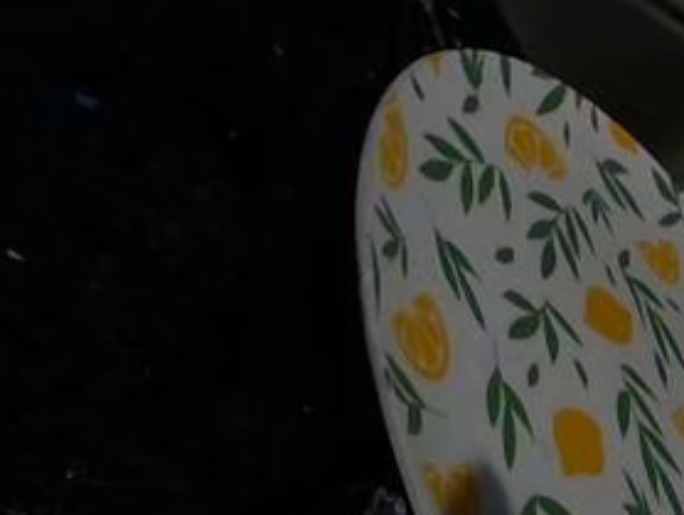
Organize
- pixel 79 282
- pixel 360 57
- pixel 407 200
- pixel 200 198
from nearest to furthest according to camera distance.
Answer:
pixel 79 282 < pixel 200 198 < pixel 407 200 < pixel 360 57

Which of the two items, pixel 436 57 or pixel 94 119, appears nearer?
pixel 94 119

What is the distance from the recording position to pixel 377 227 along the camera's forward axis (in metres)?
0.166

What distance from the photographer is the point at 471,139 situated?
0.702ft

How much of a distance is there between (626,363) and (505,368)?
4.9 cm

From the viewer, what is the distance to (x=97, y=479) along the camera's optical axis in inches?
4.69

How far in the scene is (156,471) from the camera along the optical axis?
124mm

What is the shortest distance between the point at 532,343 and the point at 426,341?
3.9 centimetres

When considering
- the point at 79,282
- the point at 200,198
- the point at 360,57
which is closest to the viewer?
the point at 79,282

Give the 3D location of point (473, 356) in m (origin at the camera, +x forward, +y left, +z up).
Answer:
(0.177, -0.023, -0.018)

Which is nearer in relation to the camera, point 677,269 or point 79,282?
point 79,282

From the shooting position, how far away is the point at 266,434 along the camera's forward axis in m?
0.139

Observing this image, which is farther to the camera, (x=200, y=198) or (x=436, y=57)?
(x=436, y=57)

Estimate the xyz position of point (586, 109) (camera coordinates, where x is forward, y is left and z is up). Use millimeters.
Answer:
(260, -64, 38)

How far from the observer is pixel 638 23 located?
592 millimetres

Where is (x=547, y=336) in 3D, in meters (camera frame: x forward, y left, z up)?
(0.202, -0.042, -0.016)

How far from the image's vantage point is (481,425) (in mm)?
168

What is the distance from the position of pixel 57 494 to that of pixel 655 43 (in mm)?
566

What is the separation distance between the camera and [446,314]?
177 millimetres

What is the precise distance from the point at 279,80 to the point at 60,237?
6.5cm

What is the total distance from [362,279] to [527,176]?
0.295ft

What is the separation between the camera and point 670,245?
0.887ft

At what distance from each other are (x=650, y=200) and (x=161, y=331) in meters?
0.175
